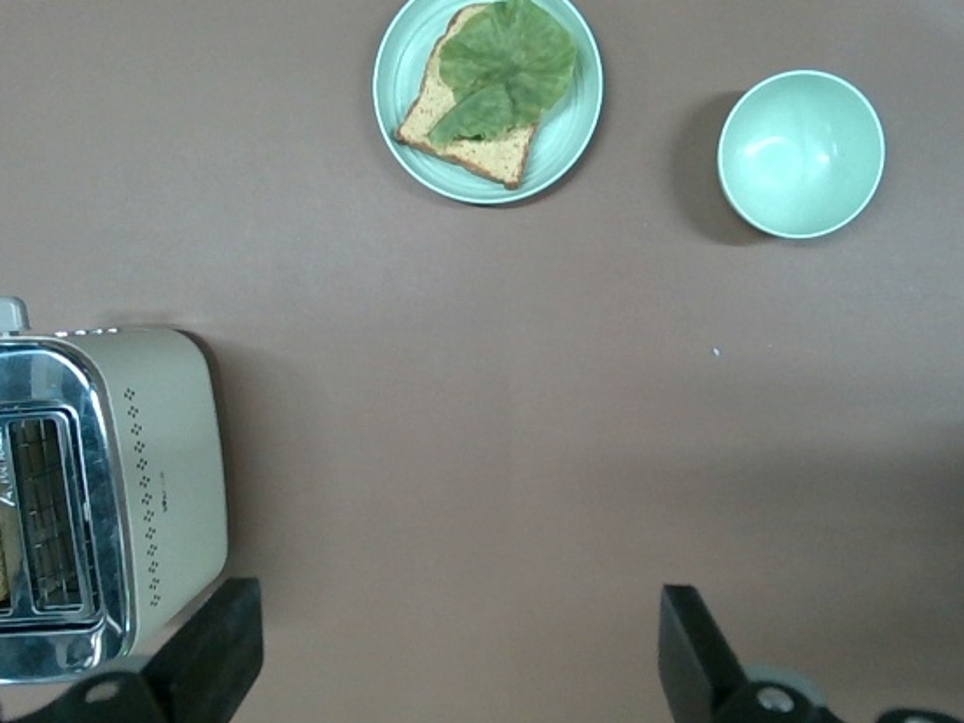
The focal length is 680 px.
[request] How far are the gripper fingertips from the toaster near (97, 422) (centimetres)?
[reply] From the fingertips, the distance to the toaster comes to 41.1 centimetres.
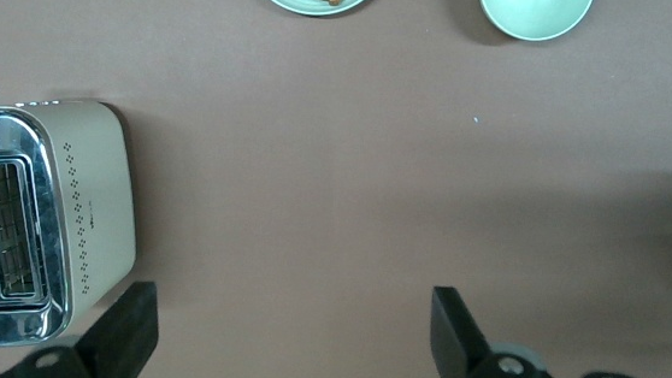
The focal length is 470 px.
[request] How far are the gripper fingertips from the toaster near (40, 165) (centimetres)?
[reply] From the fingertips, the distance to the toaster comes to 40.7 centimetres.
